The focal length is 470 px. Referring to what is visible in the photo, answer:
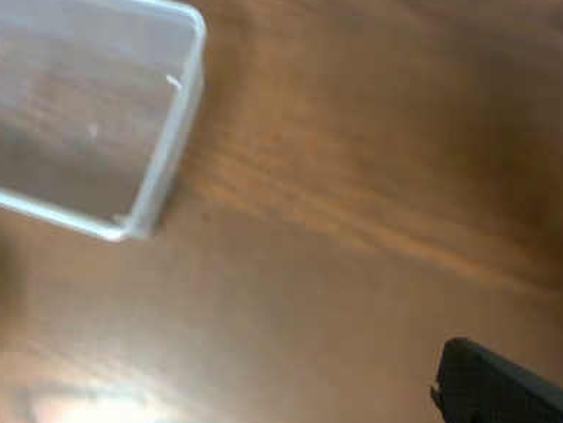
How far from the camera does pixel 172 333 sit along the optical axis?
1.305 feet

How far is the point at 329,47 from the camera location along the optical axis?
1.483 feet

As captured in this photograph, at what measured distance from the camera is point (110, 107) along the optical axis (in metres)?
0.43

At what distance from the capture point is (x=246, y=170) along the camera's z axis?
427 millimetres

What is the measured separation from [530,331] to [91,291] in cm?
36.9

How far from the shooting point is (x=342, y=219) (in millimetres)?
424

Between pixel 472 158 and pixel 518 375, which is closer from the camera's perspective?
pixel 518 375

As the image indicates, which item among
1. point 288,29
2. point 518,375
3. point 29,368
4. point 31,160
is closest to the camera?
point 518,375

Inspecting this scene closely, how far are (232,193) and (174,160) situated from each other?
0.06 metres

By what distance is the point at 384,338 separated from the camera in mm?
408

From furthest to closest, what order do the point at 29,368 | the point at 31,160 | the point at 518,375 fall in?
the point at 31,160, the point at 29,368, the point at 518,375

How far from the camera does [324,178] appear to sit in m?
0.43

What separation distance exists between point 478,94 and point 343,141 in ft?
0.42

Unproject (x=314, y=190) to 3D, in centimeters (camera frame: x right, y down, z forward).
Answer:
(2.8, -1.9, 42.7)

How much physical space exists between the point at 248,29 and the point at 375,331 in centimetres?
29.9

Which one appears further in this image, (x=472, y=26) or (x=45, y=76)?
(x=472, y=26)

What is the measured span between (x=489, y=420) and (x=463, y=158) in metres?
0.38

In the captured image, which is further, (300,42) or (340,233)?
(300,42)

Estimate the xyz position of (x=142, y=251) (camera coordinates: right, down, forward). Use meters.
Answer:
(-0.125, 0.036, 0.409)

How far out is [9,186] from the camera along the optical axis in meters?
0.41

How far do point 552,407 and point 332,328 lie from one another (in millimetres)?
338

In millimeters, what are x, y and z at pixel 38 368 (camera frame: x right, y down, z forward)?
(-212, 138, 385)

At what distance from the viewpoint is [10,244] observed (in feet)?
1.32
